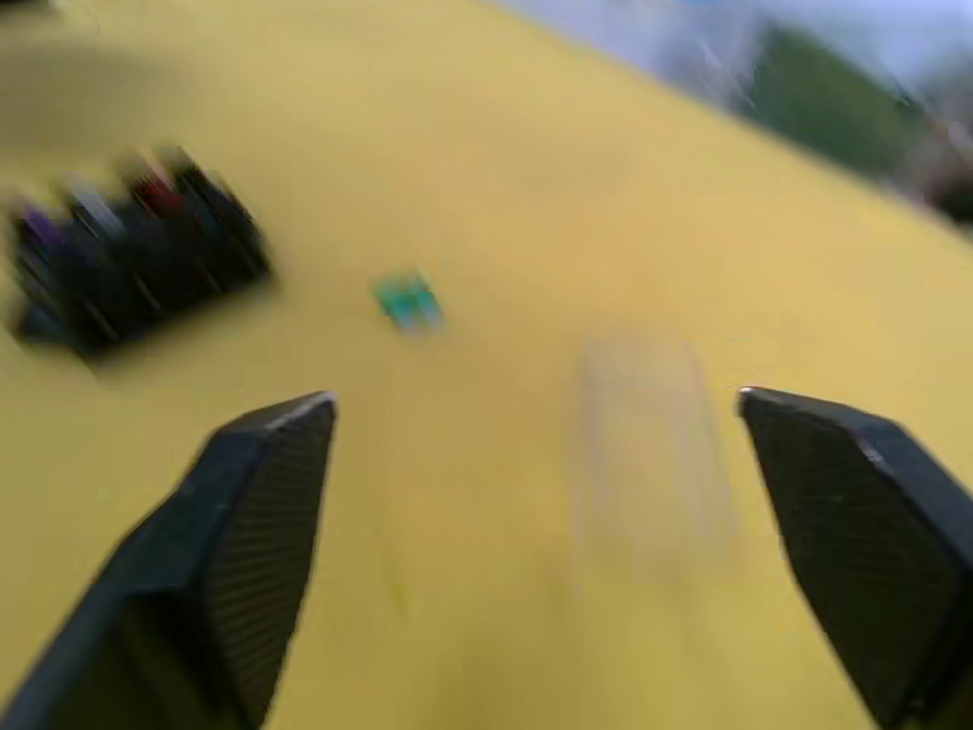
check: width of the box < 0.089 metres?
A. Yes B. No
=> A
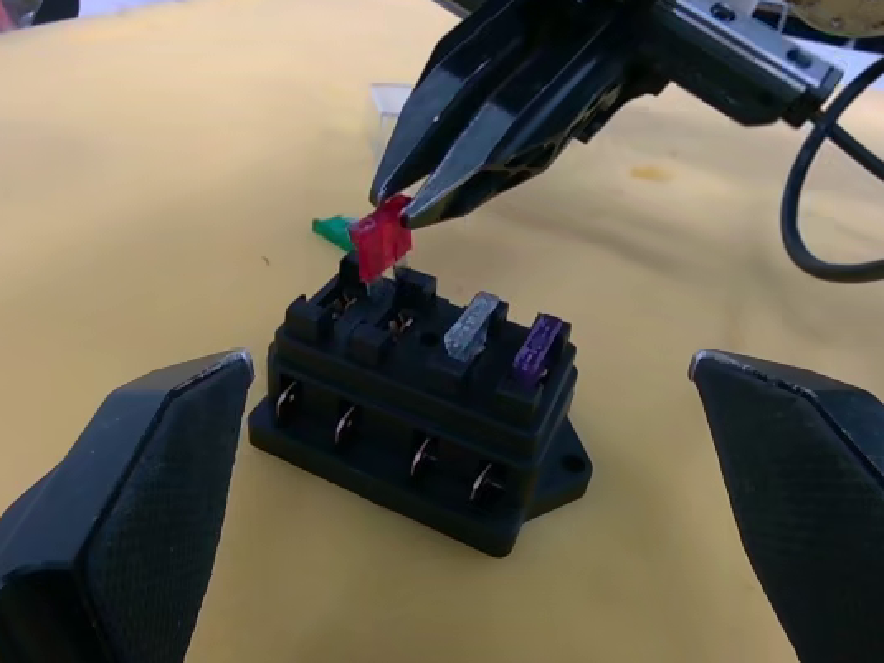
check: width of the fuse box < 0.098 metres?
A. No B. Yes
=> B
